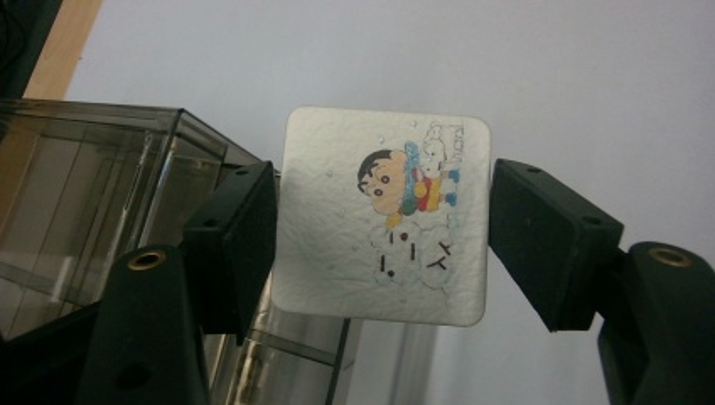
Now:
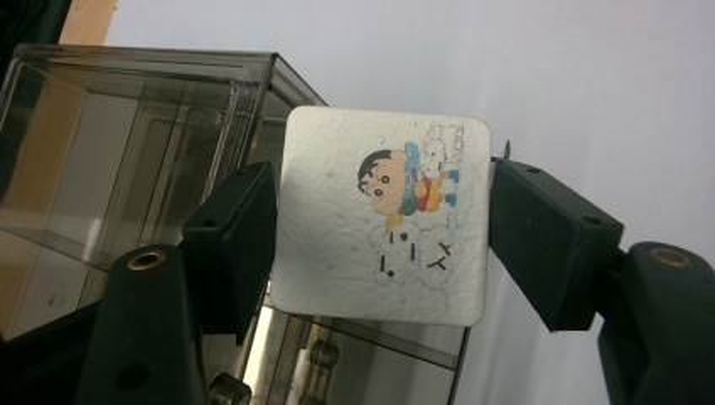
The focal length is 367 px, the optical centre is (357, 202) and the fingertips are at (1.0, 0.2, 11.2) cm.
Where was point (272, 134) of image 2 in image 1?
[184, 171]
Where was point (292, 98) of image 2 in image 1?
[201, 141]
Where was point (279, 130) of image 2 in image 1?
[190, 166]
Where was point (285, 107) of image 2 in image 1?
[194, 148]
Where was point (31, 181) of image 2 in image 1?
out of view
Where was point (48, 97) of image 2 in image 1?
[9, 140]
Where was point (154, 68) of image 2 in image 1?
[88, 118]
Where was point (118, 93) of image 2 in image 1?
[66, 137]
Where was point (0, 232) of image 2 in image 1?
out of view
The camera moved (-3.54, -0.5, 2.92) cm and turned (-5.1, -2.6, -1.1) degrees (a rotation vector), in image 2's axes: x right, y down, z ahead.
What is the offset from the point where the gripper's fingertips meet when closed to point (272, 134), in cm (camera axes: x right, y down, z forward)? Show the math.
Same point in image 1: (184, 171)
Lens distortion: small
Without the rotation = (184, 171) rotated by (5.1, 2.6, 1.1) degrees = (203, 136)
Parallax in x = 203 − 272 = -69 px
Pixels from centre = 203 − 357 = -154 px
Depth = (focal length × move right − pixels from centre × move ahead) / parallax = (367 × (-3.54) − (-154) × 2.92) / (-69) = (-1299.18 − (-449.68)) / (-69) = -849.5 / (-69) = 12.3 cm
Right of the camera = (x − centre x) × depth / focal length = (272 − 357) × 12.3 / 367 = -2.8 cm
Down from the camera = (y − centre y) × depth / focal length = (134 − 202) × 12.3 / 367 = -2.3 cm
Offset = (right, down, depth) − fingertips = (-2.8, -2.3, 12.3) − (1.0, 0.2, 11.2) = (-3.8, -2.5, 1.1) cm
Is that point where the fingertips would close? no
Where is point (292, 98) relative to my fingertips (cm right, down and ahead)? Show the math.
Same point in image 1: (201, 141)
Lens distortion: small
Without the rotation = (201, 141) rotated by (5.1, 2.6, 1.1) degrees = (219, 105)
Parallax in x = 219 − 292 = -73 px
Pixels from centre = 219 − 357 = -138 px
Depth = (focal length × move right − pixels from centre × move ahead) / parallax = (367 × (-3.54) − (-138) × 2.92) / (-73) = (-1299.18 − (-402.96)) / (-73) = -896.22 / (-73) = 12.3 cm
Right of the camera = (x − centre x) × depth / focal length = (292 − 357) × 12.3 / 367 = -2.2 cm
Down from the camera = (y − centre y) × depth / focal length = (98 − 202) × 12.3 / 367 = -3.5 cm
Offset = (right, down, depth) − fingertips = (-2.2, -3.5, 12.3) − (1.0, 0.2, 11.2) = (-3.2, -3.7, 1.1) cm
Is that point where the fingertips would close? no
